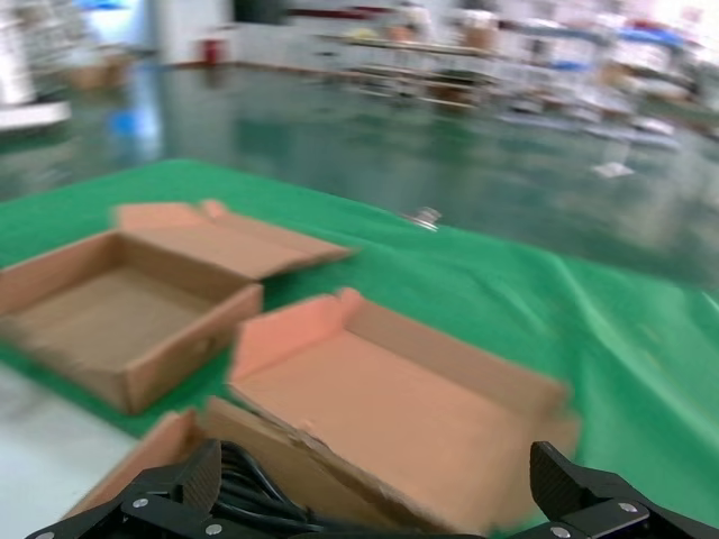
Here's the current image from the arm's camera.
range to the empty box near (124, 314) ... 50.7cm.
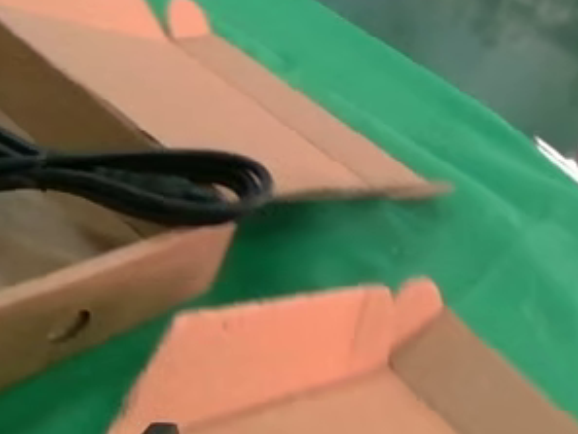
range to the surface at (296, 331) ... 33.8cm.
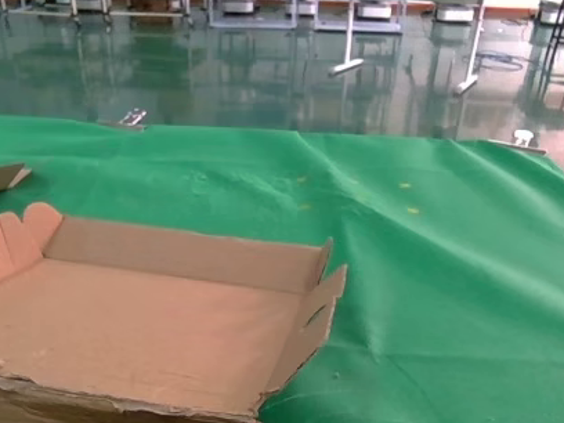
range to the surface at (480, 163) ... 64.5cm.
